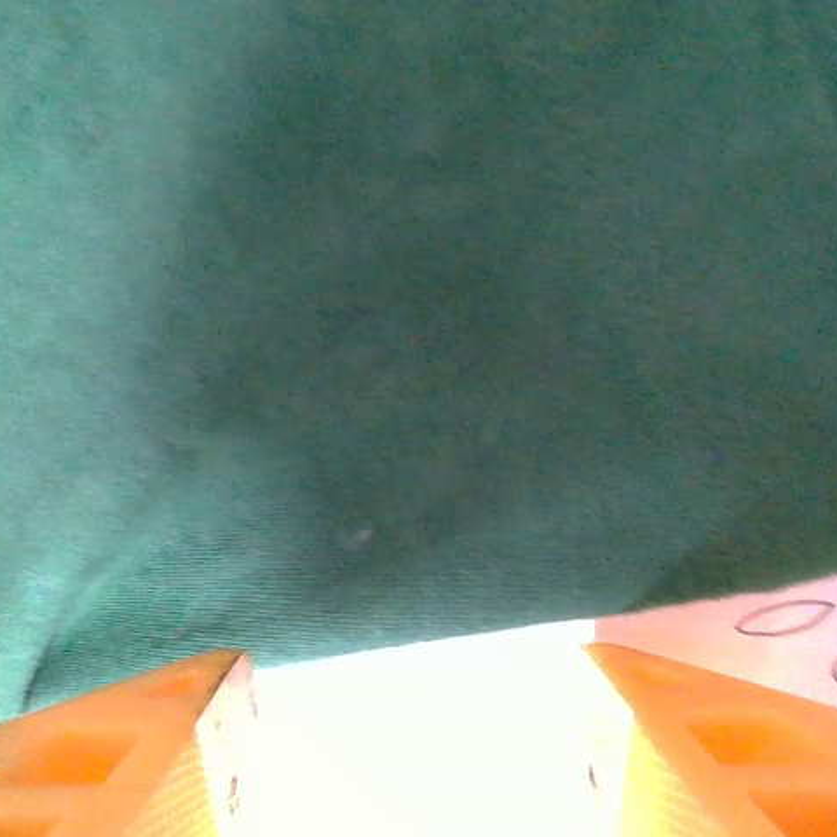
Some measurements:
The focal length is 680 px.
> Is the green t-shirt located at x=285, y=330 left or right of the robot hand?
left
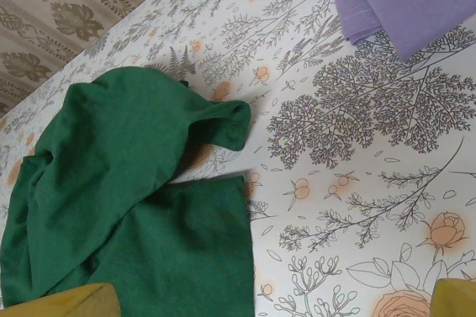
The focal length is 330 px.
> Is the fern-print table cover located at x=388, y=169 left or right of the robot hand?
right
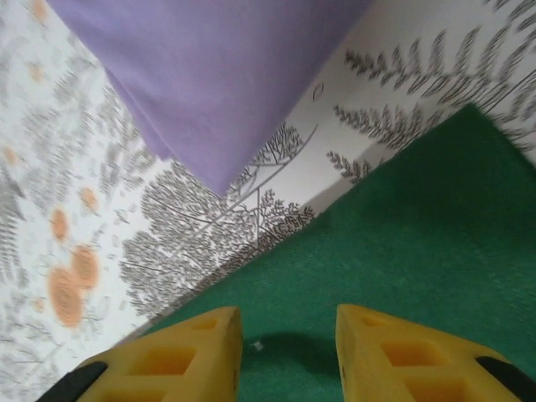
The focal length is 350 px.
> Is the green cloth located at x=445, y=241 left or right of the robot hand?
right
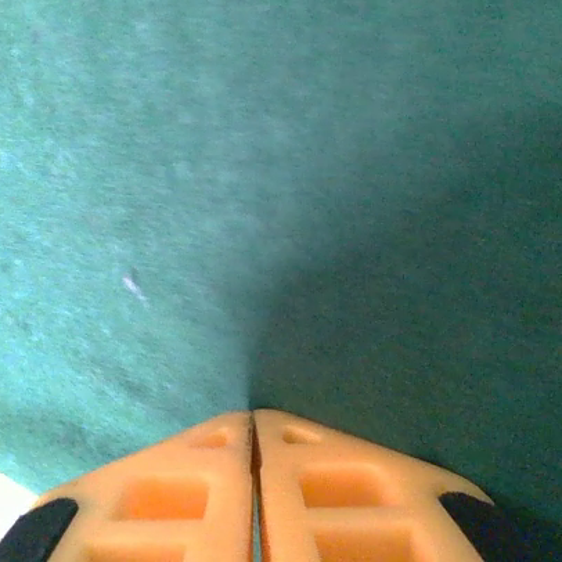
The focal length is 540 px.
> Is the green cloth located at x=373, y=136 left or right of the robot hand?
right
